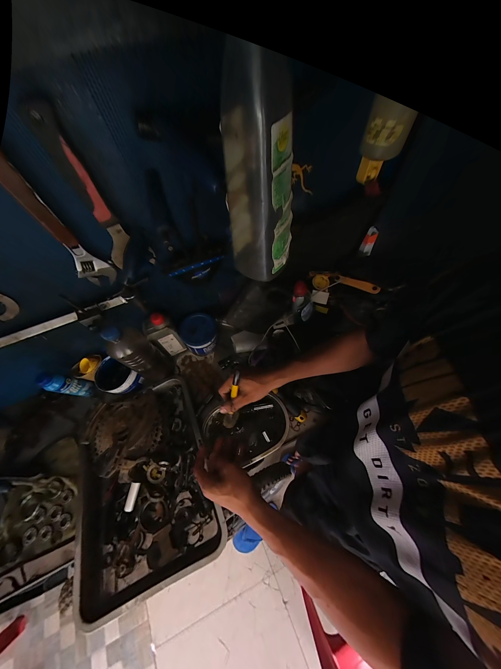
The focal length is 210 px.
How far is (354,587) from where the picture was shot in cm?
28.2

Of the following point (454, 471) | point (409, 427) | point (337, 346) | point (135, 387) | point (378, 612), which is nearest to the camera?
point (454, 471)

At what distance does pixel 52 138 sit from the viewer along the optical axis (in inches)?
10.08

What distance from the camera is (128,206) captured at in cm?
34.7

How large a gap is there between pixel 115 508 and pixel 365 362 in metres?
0.653

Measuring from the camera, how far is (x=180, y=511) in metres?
0.462

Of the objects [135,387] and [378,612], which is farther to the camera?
[135,387]

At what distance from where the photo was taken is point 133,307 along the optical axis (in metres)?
0.529

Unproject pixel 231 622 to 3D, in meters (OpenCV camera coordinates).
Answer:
(-0.088, 1.324, 0.976)

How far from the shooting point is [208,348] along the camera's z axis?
633mm

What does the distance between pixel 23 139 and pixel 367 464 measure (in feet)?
2.040

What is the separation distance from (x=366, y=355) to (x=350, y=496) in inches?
10.54

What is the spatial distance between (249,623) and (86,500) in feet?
3.686

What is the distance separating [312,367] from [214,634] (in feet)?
4.669

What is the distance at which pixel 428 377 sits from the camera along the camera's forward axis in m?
0.222

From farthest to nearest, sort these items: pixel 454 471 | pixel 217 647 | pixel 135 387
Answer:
pixel 217 647 > pixel 135 387 > pixel 454 471

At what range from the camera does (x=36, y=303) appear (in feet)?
1.365

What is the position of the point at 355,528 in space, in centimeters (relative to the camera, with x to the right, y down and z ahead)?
(19.3, 35.6, 38.9)

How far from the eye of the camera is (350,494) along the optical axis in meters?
0.381

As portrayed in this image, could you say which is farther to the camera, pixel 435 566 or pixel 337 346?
pixel 337 346

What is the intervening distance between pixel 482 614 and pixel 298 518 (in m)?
0.568

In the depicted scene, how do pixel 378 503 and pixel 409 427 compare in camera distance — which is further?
pixel 378 503

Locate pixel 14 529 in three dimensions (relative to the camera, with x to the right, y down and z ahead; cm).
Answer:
(-53.9, 44.5, 48.4)
